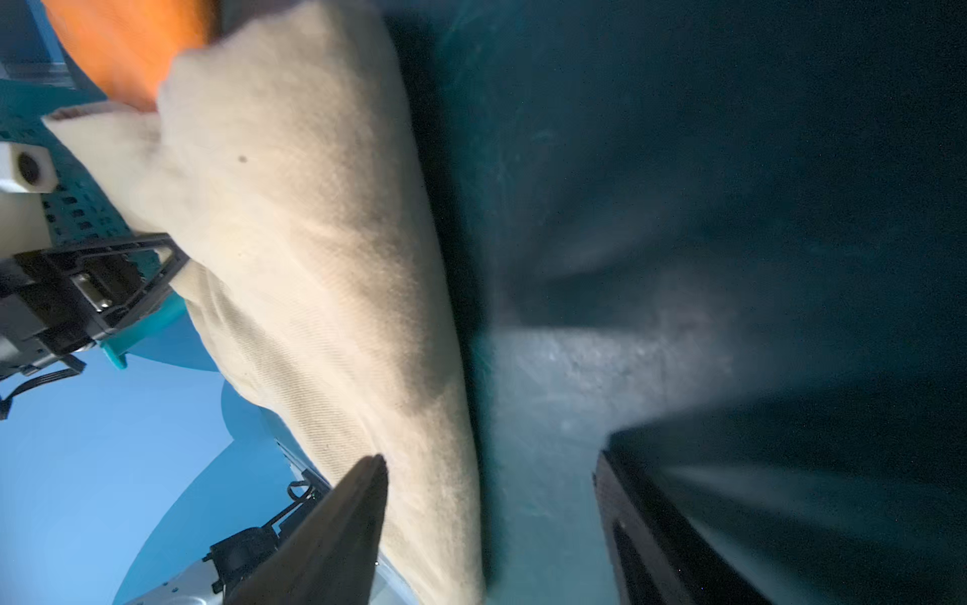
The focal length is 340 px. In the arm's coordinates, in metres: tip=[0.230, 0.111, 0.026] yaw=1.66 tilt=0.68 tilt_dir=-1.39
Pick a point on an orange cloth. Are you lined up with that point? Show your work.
Orange cloth: pixel (122, 39)
Going straight down, the gripper lands at: (539, 437)
Offset right in the image ≈ -0.198 m
Offset up in the image ≈ 0.107 m
Image right, in the arm's axes = (cos(yaw), sin(yaw)) = (cos(1.66), sin(1.66)) = (-0.089, 0.996)
Image up, in the arm's axes = (-sin(yaw), cos(yaw)) = (-0.996, -0.089)
Move = offset right × image right + offset up × image up = -0.198 × (-0.089, 0.996) + 0.107 × (-0.996, -0.089) = (-0.089, -0.207) m
Target = tip + move = (0.230, 0.111) + (-0.089, -0.207) = (0.141, -0.096) m
Distance to move = √((-0.089)² + (-0.207)²) = 0.225 m
Lined up (within 0.02 m)? 0.225 ≥ 0.02, so no
